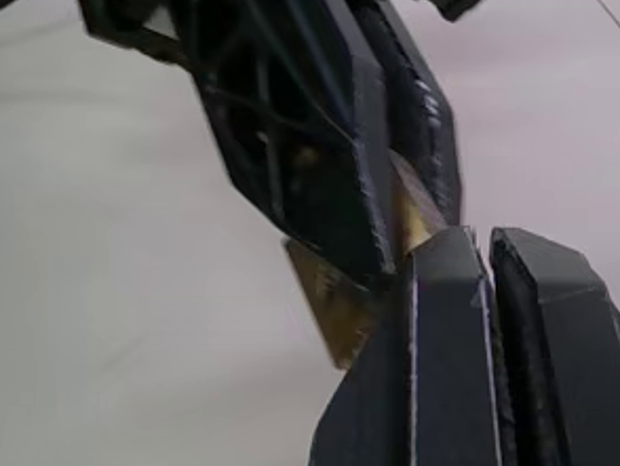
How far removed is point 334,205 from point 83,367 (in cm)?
14.0

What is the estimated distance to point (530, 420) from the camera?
6.5 cm

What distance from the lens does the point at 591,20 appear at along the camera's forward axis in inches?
13.76

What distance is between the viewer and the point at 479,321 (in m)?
0.072

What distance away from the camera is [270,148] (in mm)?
118

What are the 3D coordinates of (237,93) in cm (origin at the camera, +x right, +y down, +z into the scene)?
(-1.0, -2.0, 12.1)

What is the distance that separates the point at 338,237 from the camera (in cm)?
11.0

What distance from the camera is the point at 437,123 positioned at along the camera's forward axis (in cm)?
13.8

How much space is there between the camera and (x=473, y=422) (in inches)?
2.47

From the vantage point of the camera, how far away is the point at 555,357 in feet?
0.218

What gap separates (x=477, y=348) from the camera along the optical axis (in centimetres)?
6.9

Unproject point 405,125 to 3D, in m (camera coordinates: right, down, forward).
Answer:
(0.016, -0.018, 0.138)

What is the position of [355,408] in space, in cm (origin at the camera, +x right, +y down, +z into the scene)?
(0.4, 1.4, 6.7)
